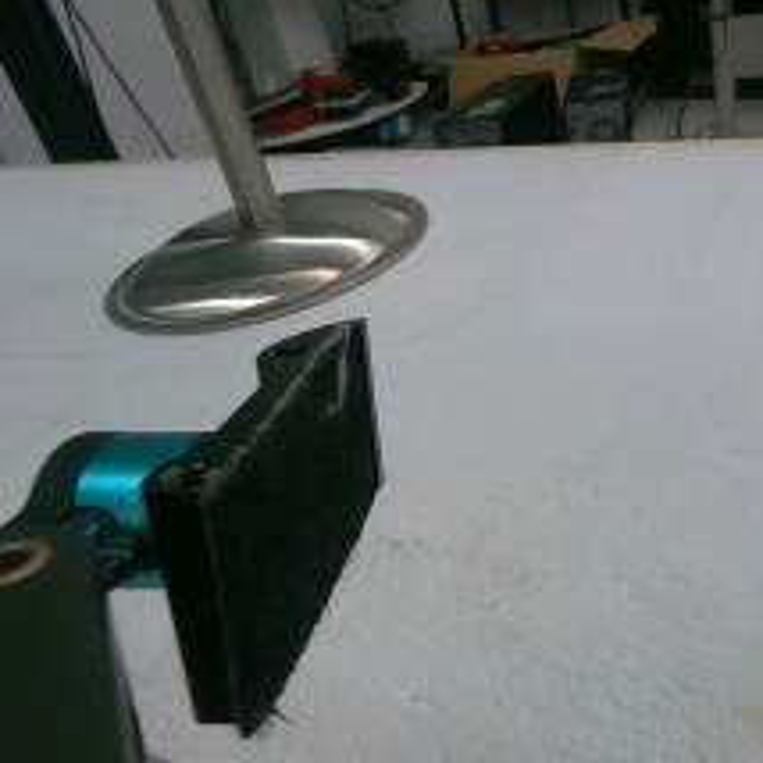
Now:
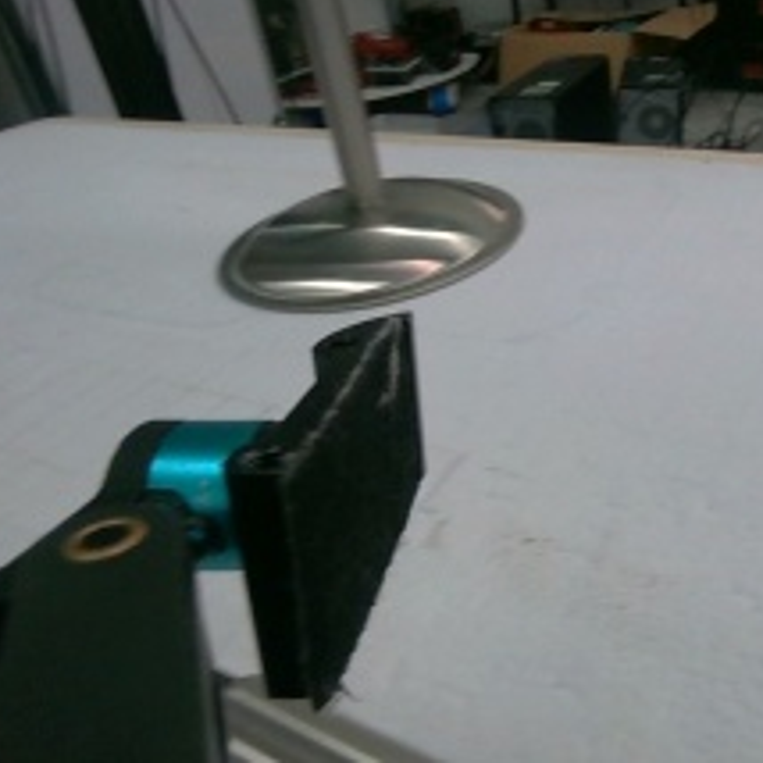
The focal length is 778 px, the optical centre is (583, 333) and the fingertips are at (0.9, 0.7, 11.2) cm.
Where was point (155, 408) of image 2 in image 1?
[17, 444]
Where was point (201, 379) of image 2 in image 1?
[73, 411]
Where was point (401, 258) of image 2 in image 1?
[295, 269]
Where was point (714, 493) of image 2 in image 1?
[600, 477]
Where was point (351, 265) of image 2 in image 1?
[241, 281]
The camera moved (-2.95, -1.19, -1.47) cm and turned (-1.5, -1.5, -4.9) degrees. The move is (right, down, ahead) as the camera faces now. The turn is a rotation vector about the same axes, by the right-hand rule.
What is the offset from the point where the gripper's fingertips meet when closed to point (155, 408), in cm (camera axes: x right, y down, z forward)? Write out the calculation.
Match in image 1: (17, 444)
Lens distortion: small
With the camera's turn undone = (17, 444) rotated by (1.5, 1.5, 4.9) degrees = (43, 375)
Parallax in x = 43 - 155 = -112 px
Pixels from centre = 43 - 583 = -540 px
Depth = (focal length * move right - pixels from centre * move ahead) / parallax = (778 * (-2.95) - (-540) * (-1.47)) / (-112) = (-2295.1 - 793.8) / (-112) = -3088.9 / (-112) = 27.6 cm
Right of the camera = (x - centre x) * depth / focal length = (155 - 583) * 27.6 / 778 = -15.2 cm
Down from the camera = (y - centre y) * depth / focal length = (408 - 333) * 27.6 / 778 = 2.7 cm
From the fingertips = (right, down, depth) - fingertips = (-15.2, 2.7, 27.6) - (0.9, 0.7, 11.2) = (-16.1, 2.0, 16.4) cm
Between the fingers? no
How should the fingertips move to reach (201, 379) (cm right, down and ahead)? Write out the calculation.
Match in image 1: (73, 411)
Lens distortion: small
With the camera's turn undone = (73, 411) rotated by (1.5, 1.5, 4.9) degrees = (99, 347)
Parallax in x = 99 - 201 = -102 px
Pixels from centre = 99 - 583 = -484 px
Depth = (focal length * move right - pixels from centre * move ahead) / parallax = (778 * (-2.95) - (-484) * (-1.47)) / (-102) = (-2295.1 - 711.48) / (-102) = -3006.58 / (-102) = 29.5 cm
Right of the camera = (x - centre x) * depth / focal length = (201 - 583) * 29.5 / 778 = -14.5 cm
Down from the camera = (y - centre y) * depth / focal length = (379 - 333) * 29.5 / 778 = 1.7 cm
From the fingertips = (right, down, depth) - fingertips = (-14.5, 1.7, 29.5) - (0.9, 0.7, 11.2) = (-15.4, 1.0, 18.3) cm
Between the fingers? no
